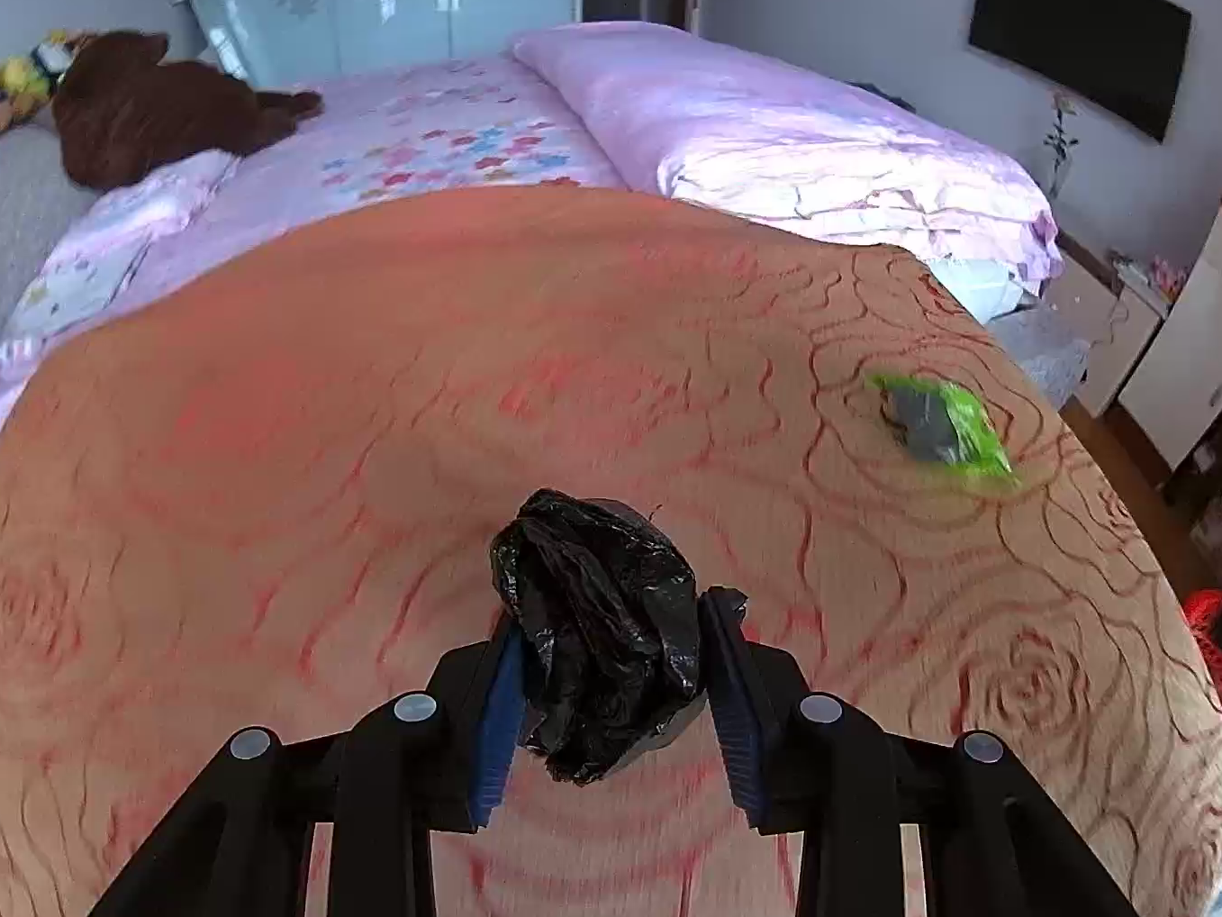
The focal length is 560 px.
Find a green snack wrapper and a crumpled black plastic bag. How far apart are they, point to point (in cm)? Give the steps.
Green snack wrapper: at (942, 430), depth: about 17.8 cm
Crumpled black plastic bag: at (603, 618), depth: about 9.9 cm
Offset in the image plane: about 12.9 cm
Depth offset = 17.8 - 9.9 = 7.9 cm
Straight-line distance = sqrt(offset in the image plane^2 + depth offset^2) = sqrt(12.9^2 + 7.9^2) = 15.1 cm
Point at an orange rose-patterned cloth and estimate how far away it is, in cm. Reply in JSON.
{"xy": [298, 457], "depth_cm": 17.9}
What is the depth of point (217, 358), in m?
0.215
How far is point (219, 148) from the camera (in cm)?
85.6
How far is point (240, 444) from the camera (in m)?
0.181
